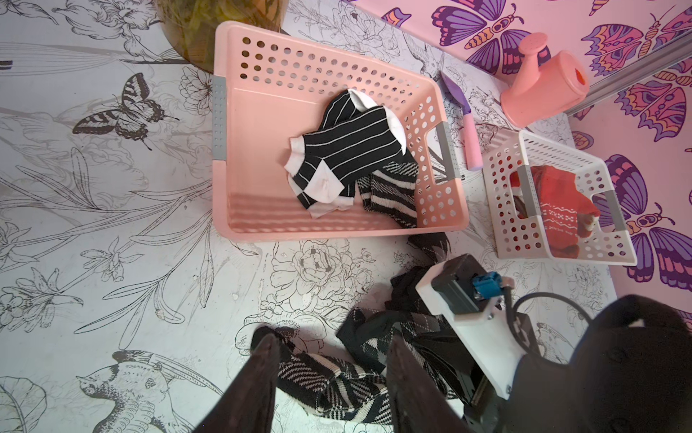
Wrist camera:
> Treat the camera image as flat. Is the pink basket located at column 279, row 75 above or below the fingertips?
above
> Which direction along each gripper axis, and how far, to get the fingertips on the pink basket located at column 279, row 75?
left by 6.9 centimeters / up by 9.3 centimeters / forward by 28.5 centimeters
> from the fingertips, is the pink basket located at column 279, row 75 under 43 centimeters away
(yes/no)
yes
